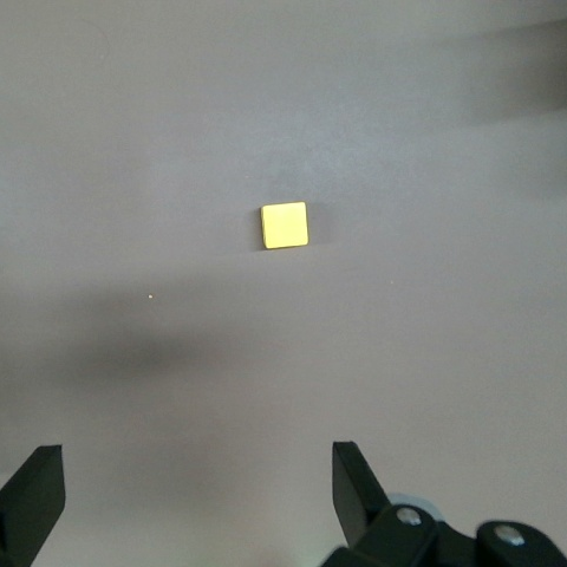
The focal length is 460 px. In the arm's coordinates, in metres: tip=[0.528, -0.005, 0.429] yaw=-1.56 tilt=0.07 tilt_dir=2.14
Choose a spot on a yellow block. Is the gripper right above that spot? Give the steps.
Yellow block: at (285, 221)
Spot straight below the gripper: (235, 281)
Error right in the image ≈ 0.060 m
Error up in the image ≈ 0.076 m
Image right, in the arm's axes = (cos(yaw), sin(yaw)) = (cos(-1.56), sin(-1.56)) = (0.011, -1.000)
Image up, in the arm's axes = (-sin(yaw), cos(yaw)) = (1.000, 0.011)
Move = error right * image right + error up * image up = 0.060 * (0.011, -1.000) + 0.076 * (1.000, 0.011) = (0.077, -0.059) m
New position = tip + move = (0.528, -0.005) + (0.077, -0.059) = (0.605, -0.064) m
Length of the move = sqrt(0.077^2 + (-0.059)^2) = 0.097 m
Lined up (within 0.02 m)? 0.097 >= 0.02, so no
